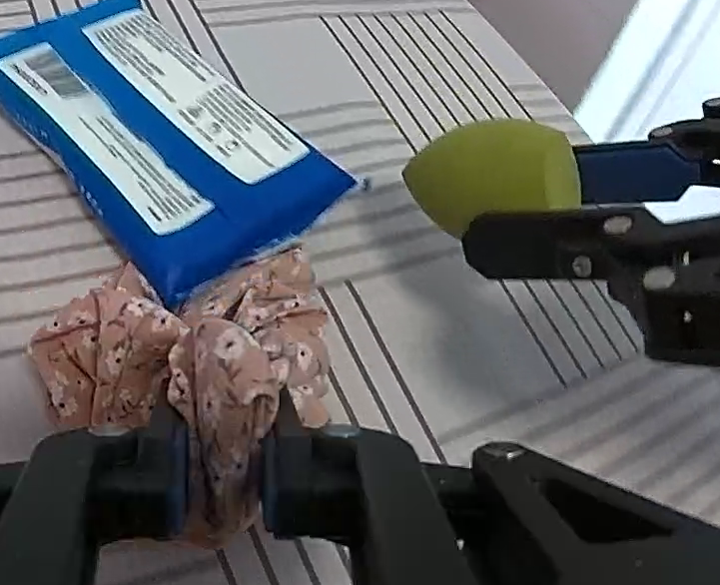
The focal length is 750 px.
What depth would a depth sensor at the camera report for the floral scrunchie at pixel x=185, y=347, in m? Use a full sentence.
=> The scene depth at the floral scrunchie at pixel x=185, y=347 is 0.140 m.
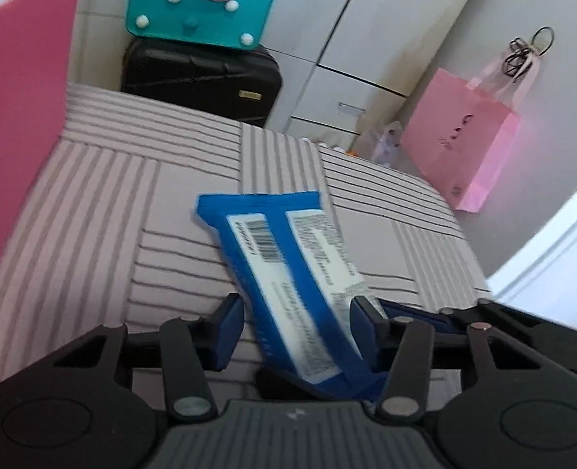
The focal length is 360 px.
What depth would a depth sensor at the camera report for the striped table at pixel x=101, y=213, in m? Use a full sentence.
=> The scene depth at the striped table at pixel x=101, y=213 is 0.172 m.
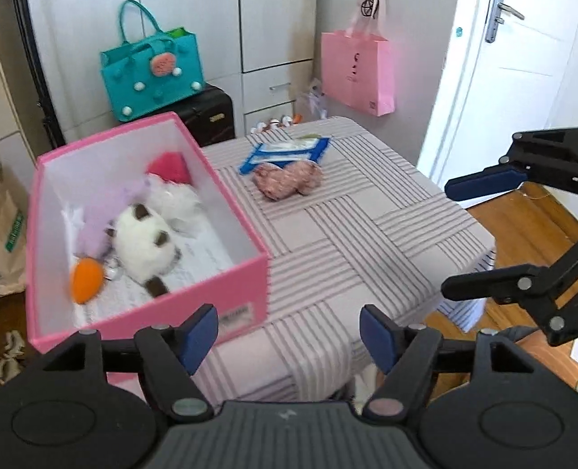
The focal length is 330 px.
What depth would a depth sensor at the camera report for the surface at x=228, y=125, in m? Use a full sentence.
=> The scene depth at the surface at x=228, y=125 is 1.048 m.
